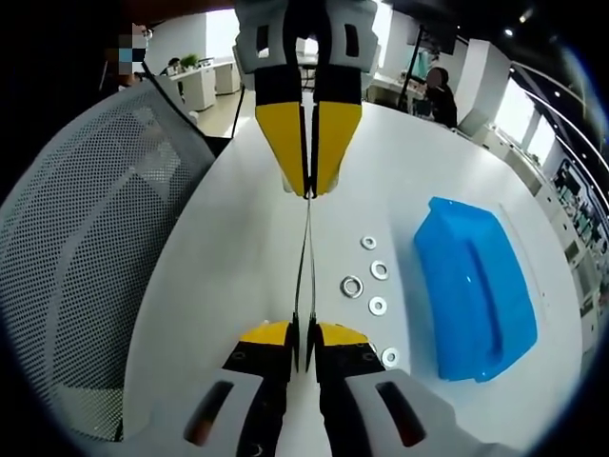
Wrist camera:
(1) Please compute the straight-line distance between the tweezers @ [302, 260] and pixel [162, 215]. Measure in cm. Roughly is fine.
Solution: 17 cm
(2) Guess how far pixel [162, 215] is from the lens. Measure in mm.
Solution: 187 mm
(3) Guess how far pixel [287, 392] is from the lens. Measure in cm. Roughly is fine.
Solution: 10 cm
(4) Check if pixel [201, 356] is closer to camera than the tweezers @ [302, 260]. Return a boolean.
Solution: true
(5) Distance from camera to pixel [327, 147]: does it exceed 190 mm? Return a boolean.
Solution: false
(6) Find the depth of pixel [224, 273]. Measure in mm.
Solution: 153 mm
